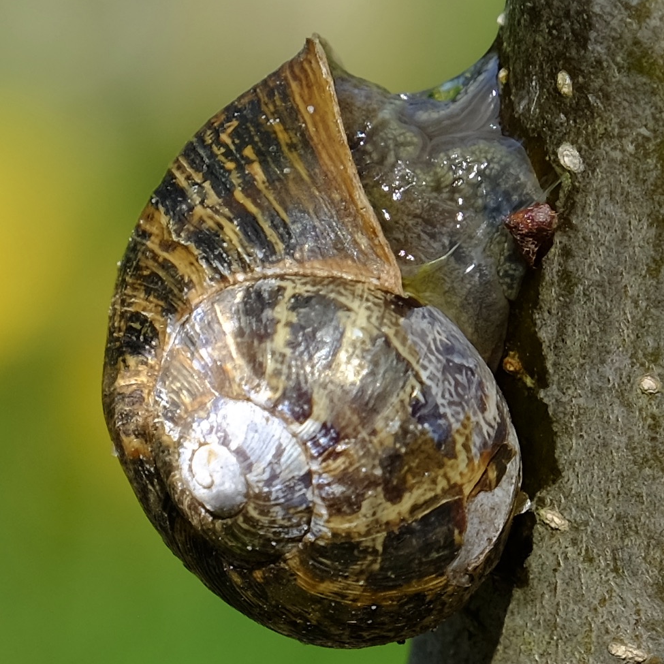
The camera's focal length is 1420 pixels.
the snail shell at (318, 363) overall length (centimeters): 3.2
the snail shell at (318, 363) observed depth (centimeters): 7.6
